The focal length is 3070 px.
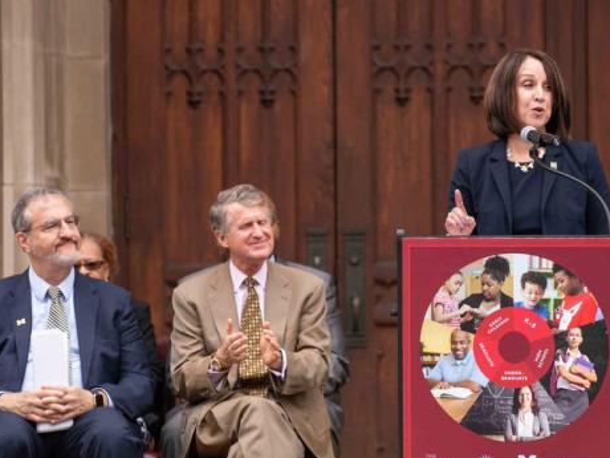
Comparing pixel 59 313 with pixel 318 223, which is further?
pixel 318 223

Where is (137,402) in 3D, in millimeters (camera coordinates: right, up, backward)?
(-629, -652, -11533)

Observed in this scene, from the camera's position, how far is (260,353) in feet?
37.1

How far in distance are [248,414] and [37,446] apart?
2.68 feet

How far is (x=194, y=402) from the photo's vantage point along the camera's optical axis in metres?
11.5

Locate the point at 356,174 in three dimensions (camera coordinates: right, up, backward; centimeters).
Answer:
(26, 28, -1562)

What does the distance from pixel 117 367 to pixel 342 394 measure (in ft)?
12.8

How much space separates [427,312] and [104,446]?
2186mm

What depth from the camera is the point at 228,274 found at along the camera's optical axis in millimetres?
11727

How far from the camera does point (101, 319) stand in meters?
11.8

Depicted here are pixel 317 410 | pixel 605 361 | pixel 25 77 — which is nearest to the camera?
pixel 605 361

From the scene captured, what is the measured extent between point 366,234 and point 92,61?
5.40ft

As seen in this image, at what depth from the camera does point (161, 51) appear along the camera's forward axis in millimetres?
15837

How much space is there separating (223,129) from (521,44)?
1.59 m

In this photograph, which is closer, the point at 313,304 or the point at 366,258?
the point at 313,304

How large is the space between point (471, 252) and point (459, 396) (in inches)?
17.0

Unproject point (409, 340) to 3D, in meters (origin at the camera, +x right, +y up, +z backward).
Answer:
(0.31, -0.33, -9.21)

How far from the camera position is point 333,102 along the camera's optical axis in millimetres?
15685

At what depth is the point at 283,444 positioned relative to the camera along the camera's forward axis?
10988mm

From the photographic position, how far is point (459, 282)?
9.24 metres

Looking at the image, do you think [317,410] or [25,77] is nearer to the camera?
[317,410]

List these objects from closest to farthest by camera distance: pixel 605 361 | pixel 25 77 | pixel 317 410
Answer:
pixel 605 361 → pixel 317 410 → pixel 25 77

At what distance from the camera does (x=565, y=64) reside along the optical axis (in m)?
15.5
